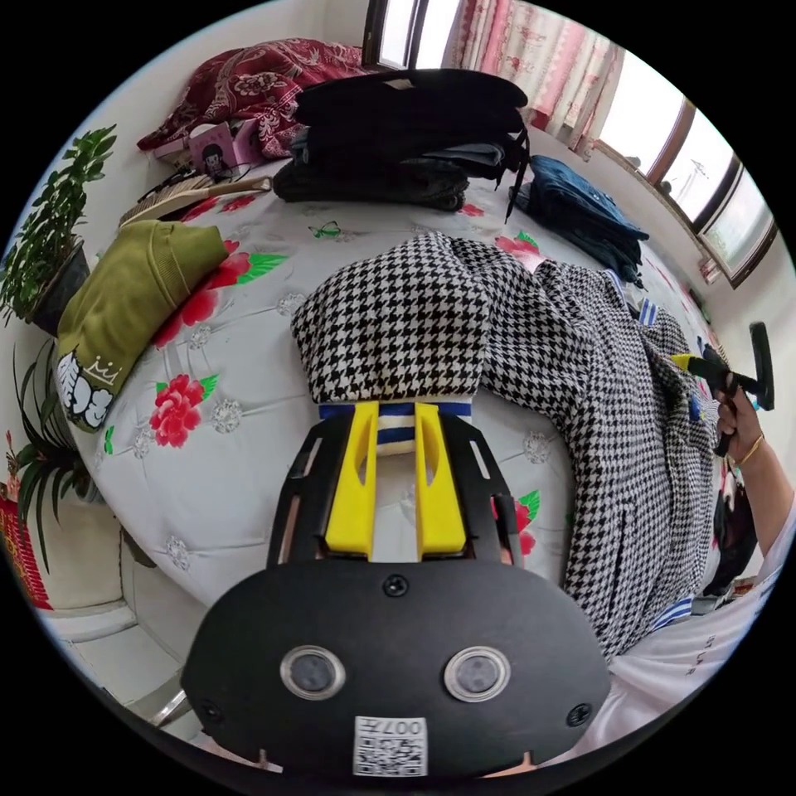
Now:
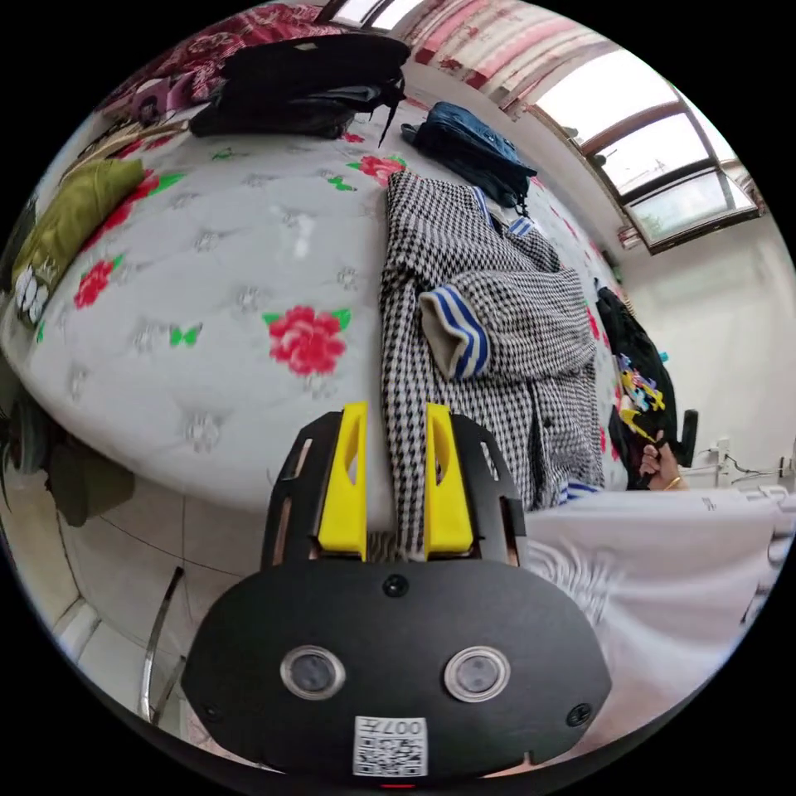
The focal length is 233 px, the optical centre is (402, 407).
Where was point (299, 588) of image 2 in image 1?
on the gripper
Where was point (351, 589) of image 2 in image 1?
on the gripper
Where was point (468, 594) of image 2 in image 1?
on the gripper
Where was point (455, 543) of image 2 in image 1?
on the gripper
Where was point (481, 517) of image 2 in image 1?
on the gripper
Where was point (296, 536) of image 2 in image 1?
on the gripper
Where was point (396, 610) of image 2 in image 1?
on the gripper
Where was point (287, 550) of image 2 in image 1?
on the gripper
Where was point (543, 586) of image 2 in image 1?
on the gripper
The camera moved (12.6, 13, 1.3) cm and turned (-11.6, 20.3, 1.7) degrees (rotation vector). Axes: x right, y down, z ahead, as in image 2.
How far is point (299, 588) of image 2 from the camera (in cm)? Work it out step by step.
In image 1: it moves with the camera, so can't triangulate
Depth by eye ≈ 4.4 cm
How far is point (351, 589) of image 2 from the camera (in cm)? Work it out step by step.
In image 1: it moves with the camera, so can't triangulate
Depth by eye ≈ 4.5 cm
